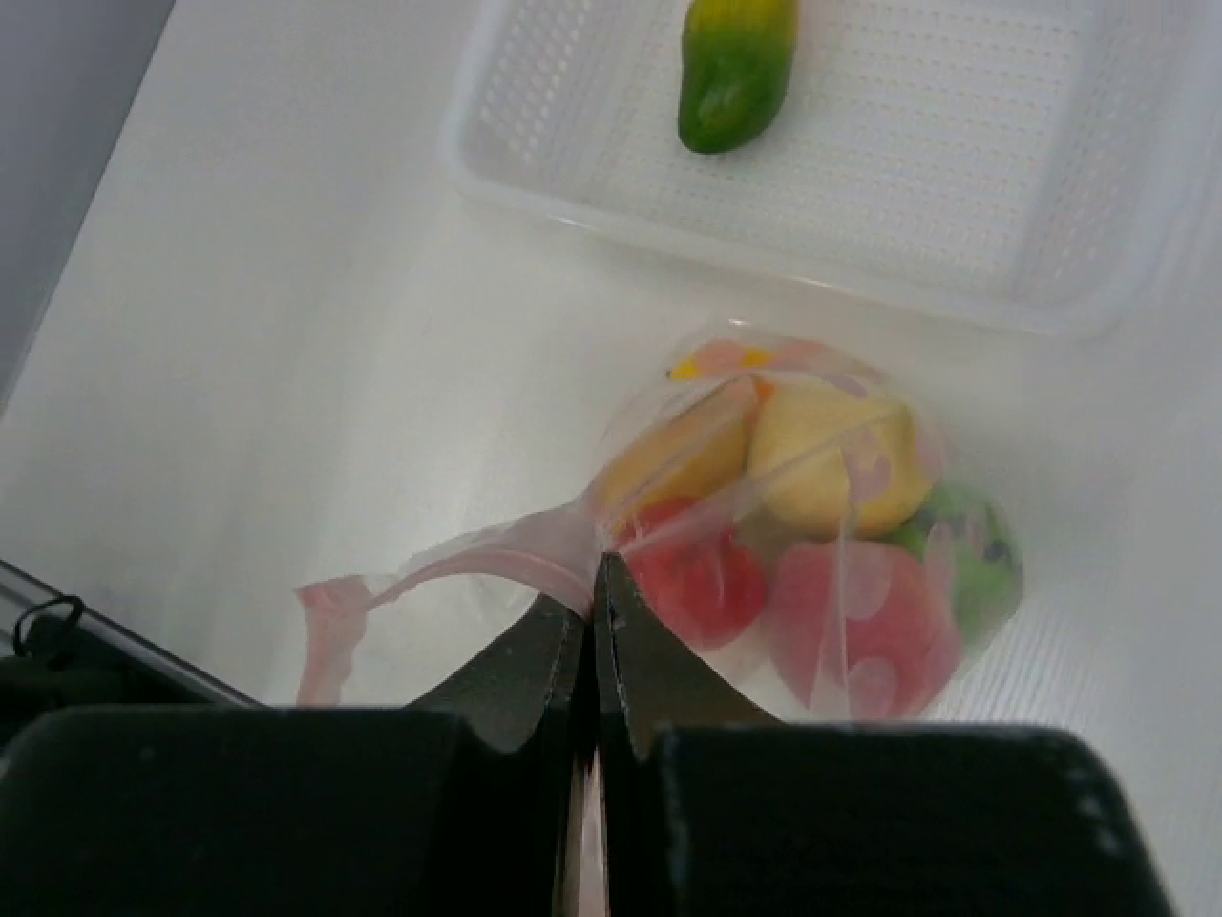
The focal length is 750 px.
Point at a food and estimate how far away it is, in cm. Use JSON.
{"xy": [739, 42], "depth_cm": 41.3}
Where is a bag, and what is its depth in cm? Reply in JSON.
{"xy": [791, 516], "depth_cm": 31.3}
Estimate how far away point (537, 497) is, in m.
0.467
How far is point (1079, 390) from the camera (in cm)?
39.3
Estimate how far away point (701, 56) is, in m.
0.424
